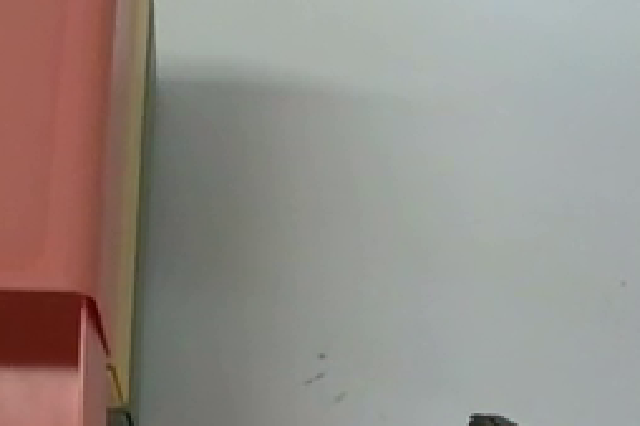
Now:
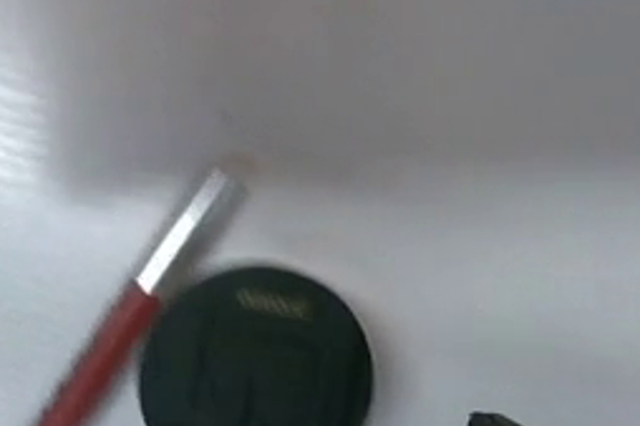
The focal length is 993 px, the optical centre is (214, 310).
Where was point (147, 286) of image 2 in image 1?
out of view
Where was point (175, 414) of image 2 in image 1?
out of view
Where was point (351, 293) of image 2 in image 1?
out of view
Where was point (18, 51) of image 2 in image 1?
out of view
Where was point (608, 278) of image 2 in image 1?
out of view
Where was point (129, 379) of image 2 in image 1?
out of view
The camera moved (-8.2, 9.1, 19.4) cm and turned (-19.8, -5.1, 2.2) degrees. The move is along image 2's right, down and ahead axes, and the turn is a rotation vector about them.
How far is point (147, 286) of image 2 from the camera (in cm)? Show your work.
In image 1: out of view, so can't triangulate
Depth by eye ≈ 27.7 cm
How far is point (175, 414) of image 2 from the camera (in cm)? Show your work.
In image 1: out of view, so can't triangulate
Depth by eye ≈ 26.0 cm
